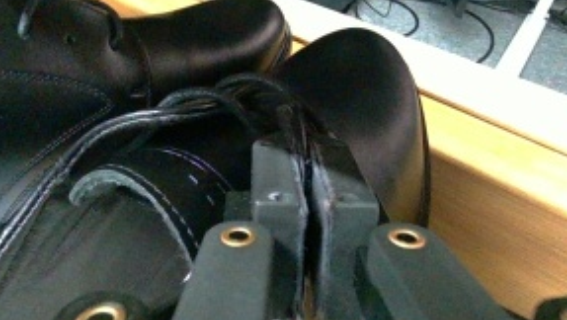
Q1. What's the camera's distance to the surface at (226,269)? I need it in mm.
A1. Estimated at 62 millimeters.

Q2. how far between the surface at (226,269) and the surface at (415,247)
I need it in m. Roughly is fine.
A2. Close to 0.03 meters.

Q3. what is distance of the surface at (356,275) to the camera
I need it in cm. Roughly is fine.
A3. Around 8 centimeters.

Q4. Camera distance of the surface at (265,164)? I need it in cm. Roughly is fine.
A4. Approximately 9 centimeters.

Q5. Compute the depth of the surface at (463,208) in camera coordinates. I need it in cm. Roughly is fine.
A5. Roughly 23 centimeters from the viewpoint.

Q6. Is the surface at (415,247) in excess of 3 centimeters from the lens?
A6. Yes

